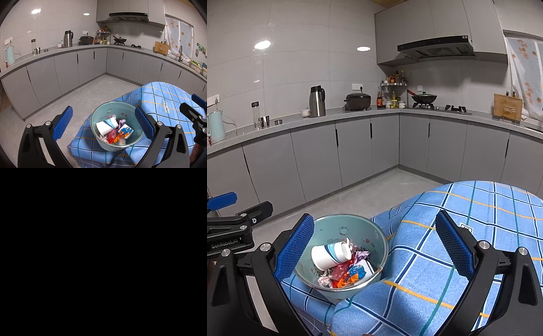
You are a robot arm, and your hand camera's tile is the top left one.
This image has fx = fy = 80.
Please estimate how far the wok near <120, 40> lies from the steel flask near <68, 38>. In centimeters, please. 120.0
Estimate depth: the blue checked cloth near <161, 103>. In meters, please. 0.334
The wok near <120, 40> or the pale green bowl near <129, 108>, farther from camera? wok
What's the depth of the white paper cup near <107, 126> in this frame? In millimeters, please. 313
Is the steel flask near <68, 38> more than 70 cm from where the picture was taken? yes
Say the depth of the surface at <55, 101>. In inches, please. 43.7
